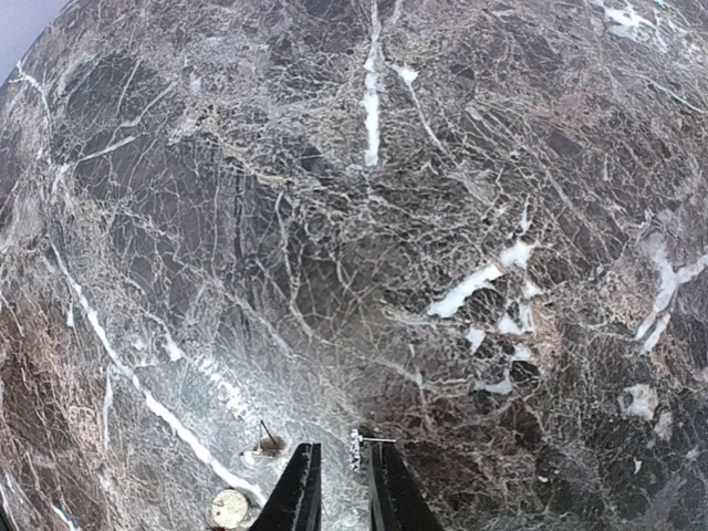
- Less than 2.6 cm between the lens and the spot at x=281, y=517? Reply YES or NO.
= NO.
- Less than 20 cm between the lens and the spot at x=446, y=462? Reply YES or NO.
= YES.
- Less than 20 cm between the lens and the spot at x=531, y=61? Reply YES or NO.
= YES.
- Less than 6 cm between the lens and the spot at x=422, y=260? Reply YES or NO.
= NO.
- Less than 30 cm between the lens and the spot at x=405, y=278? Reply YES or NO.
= YES.
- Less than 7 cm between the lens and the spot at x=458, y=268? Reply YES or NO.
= NO.
